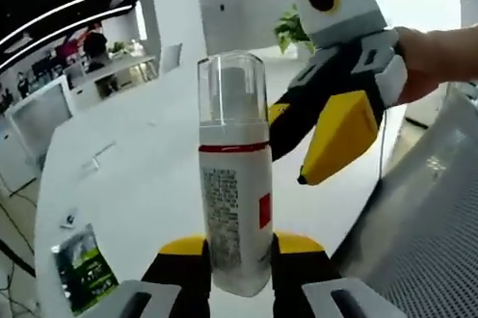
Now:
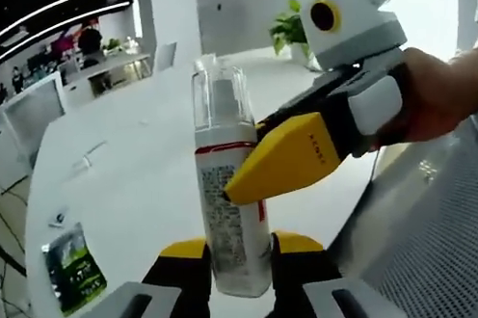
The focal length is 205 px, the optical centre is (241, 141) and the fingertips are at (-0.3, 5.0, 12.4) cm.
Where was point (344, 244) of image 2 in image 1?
[353, 244]
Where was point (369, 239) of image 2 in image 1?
[378, 238]
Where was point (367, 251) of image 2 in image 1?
[376, 250]
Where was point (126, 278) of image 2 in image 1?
[129, 276]
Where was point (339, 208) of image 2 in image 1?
[347, 207]
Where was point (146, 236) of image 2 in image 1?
[154, 235]
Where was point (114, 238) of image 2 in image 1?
[125, 238]
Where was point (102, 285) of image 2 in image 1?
[114, 285]
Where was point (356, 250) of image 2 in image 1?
[365, 250]
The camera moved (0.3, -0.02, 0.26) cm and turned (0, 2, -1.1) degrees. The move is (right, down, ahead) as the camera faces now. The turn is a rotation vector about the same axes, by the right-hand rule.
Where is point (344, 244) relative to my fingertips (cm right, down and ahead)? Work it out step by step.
Same point in image 1: (353, 244)
Lens distortion: too large to triangulate
Estimated depth ≈ 23.8 cm
Right of the camera ≈ 14.6 cm
Down from the camera ≈ 14.6 cm
Offset = (right, down, depth) − fingertips = (14.6, 14.6, 23.8) − (-0.3, 5.0, 12.4) = (14.9, 9.6, 11.4) cm
Would closing now pinch that exact spot? no
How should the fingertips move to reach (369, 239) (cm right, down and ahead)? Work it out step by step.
Same point in image 1: (378, 238)
Lens distortion: too large to triangulate
Estimated depth ≈ 21.3 cm
Right of the camera ≈ 17.2 cm
Down from the camera ≈ 13.2 cm
Offset = (right, down, depth) − fingertips = (17.2, 13.2, 21.3) − (-0.3, 5.0, 12.4) = (17.5, 8.2, 8.9) cm
Would closing now pinch that exact spot? no
